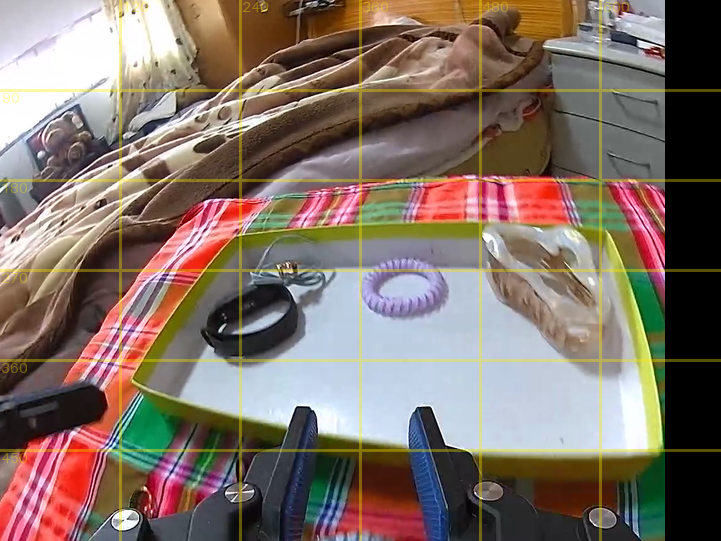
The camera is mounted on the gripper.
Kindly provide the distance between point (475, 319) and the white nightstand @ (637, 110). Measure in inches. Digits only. 28.0
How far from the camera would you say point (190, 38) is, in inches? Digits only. 81.0
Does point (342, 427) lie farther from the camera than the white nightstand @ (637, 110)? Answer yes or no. No
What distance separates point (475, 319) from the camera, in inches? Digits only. 8.4
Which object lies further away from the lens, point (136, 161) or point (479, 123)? point (136, 161)
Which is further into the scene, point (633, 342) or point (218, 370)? point (218, 370)
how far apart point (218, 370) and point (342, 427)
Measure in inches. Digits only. 3.9
